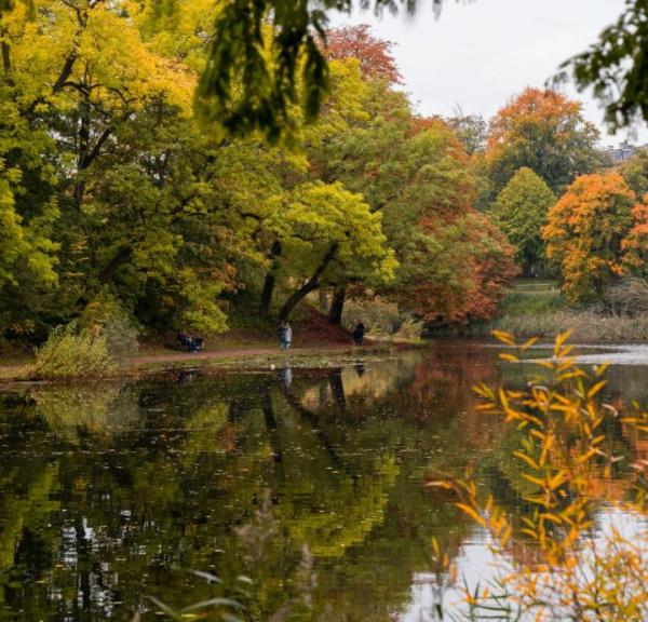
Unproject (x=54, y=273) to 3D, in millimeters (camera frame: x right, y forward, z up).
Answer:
(-6922, 27891, 957)

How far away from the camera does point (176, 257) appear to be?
123ft

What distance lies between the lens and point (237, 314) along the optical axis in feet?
150

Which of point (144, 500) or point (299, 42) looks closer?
point (299, 42)

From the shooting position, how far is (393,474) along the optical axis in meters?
13.4

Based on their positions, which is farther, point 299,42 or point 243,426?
point 243,426

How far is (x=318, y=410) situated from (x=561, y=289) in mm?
50052

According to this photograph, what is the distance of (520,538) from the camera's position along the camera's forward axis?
32.6 ft

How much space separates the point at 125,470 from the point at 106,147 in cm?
2425

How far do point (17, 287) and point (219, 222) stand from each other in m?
11.8

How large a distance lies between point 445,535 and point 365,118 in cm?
3582

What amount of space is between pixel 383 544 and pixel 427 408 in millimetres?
12222

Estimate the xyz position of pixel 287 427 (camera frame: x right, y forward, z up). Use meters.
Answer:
(-0.62, 18.53, -1.98)

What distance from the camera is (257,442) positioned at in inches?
648

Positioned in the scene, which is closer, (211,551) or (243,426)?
(211,551)

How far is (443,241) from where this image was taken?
48.1 metres

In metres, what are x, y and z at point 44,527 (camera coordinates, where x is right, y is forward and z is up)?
(-2.63, 10.24, -2.04)

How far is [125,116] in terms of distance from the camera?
33812 mm

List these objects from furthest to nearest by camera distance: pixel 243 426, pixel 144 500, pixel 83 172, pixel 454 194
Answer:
pixel 454 194
pixel 83 172
pixel 243 426
pixel 144 500

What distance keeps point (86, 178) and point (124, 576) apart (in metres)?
26.4

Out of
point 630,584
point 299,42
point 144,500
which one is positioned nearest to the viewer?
point 299,42

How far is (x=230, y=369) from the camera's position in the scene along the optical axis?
108 ft

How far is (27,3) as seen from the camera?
6242 millimetres
